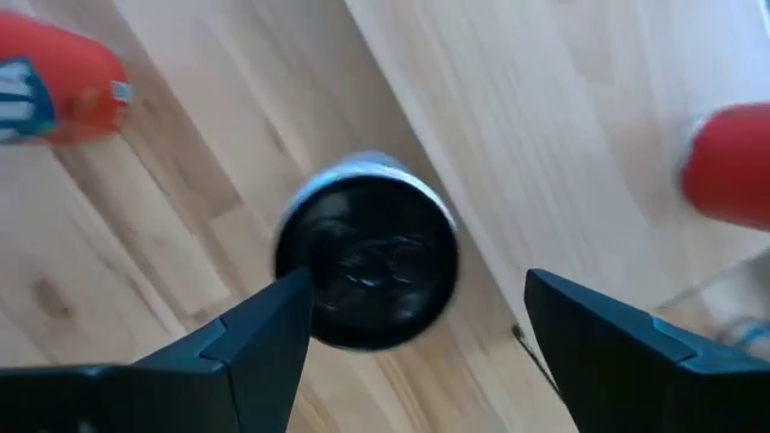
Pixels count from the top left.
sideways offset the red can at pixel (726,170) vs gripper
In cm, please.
15.9 centimeters right
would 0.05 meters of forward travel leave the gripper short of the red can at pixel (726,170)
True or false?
true
